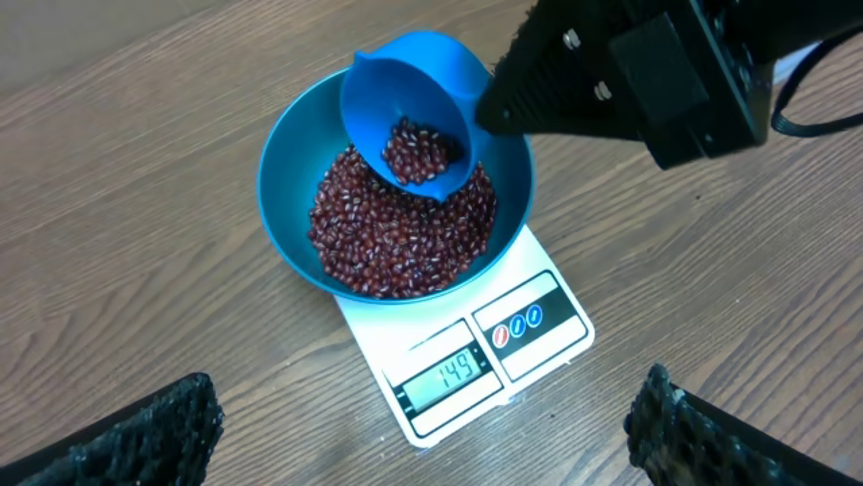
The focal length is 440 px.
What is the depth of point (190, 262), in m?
0.353
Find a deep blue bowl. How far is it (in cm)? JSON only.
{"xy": [306, 141], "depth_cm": 30.2}
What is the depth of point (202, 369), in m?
0.323
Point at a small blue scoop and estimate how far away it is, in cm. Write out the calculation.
Pixel: (394, 80)
Edge pixels: (346, 73), (487, 143)
Size in pixels = √((487 − 346)² + (143 − 73)²) = 157 px
Actual size ≈ 8.7 cm
Depth = focal length × actual size / size in pixels = 440 × 8.7 / 157 = 24.4 cm
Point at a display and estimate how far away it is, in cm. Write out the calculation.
Pixel: (453, 371)
Edge pixels: (408, 399), (475, 360)
Size in pixels = √((475 − 408)² + (399 − 360)²) = 78 px
Actual size ≈ 5.2 cm
Depth = focal length × actual size / size in pixels = 440 × 5.2 / 78 = 29.3 cm
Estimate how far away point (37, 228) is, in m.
0.367
